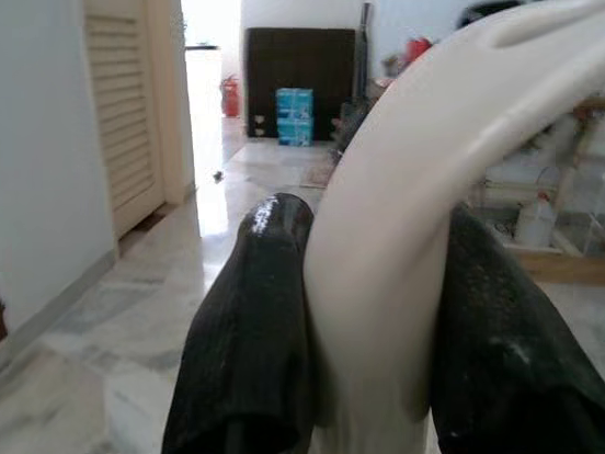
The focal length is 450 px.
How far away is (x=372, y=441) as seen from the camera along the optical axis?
0.233 ft

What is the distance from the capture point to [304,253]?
7.0 cm

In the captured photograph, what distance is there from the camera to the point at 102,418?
39.68 inches

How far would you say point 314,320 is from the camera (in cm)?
6.5

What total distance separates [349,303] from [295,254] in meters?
0.014

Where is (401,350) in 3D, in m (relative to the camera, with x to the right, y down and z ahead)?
(0.014, 0.017, 0.062)

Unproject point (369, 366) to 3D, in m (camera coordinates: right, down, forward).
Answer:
(0.009, 0.020, 0.063)

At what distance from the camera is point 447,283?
6.3 centimetres

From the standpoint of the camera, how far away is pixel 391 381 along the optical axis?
0.064 metres

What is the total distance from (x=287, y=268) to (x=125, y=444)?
1.071m

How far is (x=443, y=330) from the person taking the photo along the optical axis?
62 mm

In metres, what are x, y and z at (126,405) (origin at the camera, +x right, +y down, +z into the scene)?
(-0.413, 0.418, 1.040)

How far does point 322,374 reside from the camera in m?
0.067

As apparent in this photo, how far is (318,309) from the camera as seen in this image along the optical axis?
64mm

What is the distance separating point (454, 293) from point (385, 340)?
0.038ft
